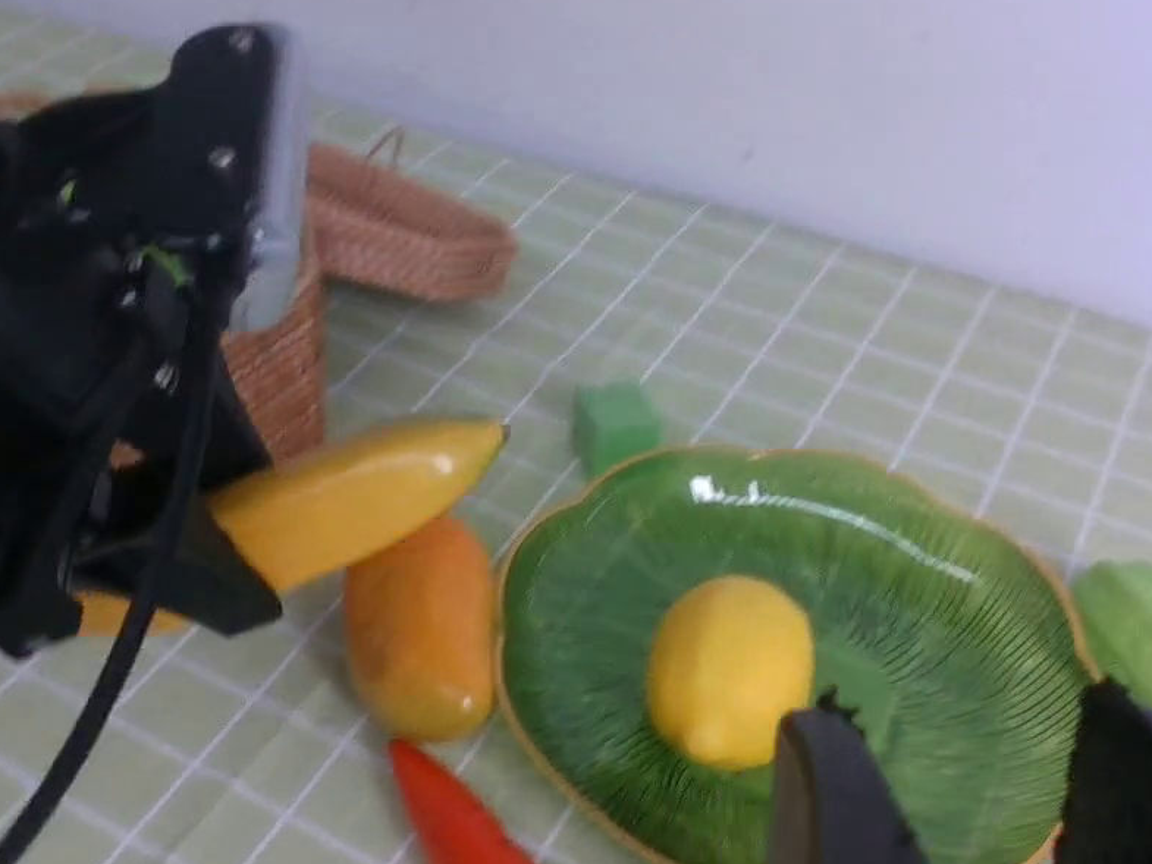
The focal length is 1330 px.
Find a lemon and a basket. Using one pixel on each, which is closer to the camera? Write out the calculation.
Lemon: at (733, 649), depth ≈ 52.6 cm
Basket: at (413, 242), depth ≈ 71.1 cm
Compare the depths: 52.6 < 71.1
Answer: lemon
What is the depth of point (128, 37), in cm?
110.7
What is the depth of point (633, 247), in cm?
87.5
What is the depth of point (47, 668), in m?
0.595
